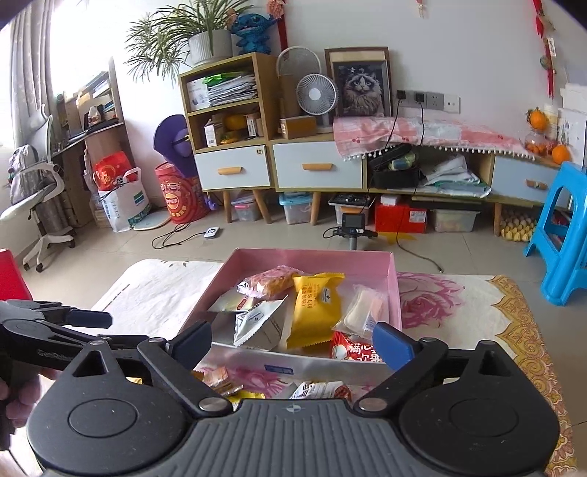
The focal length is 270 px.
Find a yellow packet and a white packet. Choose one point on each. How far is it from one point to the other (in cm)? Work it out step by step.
Yellow packet: pixel (316, 312), depth ≈ 31.8 cm
White packet: pixel (259, 327), depth ≈ 28.2 cm
Gap in the image plane ≈ 6.4 cm
Depth gap = 31.8 - 28.2 = 3.6 cm
Straight-line distance = sqrt(gap in the image plane^2 + depth gap^2) = sqrt(6.4^2 + 3.6^2) = 7.3 cm
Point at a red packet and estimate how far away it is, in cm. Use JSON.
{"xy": [343, 348], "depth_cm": 28.3}
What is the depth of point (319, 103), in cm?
102.1
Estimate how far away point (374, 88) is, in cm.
102.8
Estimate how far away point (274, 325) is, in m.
0.30
